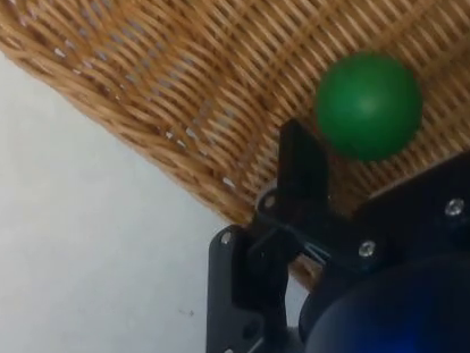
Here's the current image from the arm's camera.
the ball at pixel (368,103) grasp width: 4.4 centimetres
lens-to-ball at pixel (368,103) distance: 27.1 centimetres
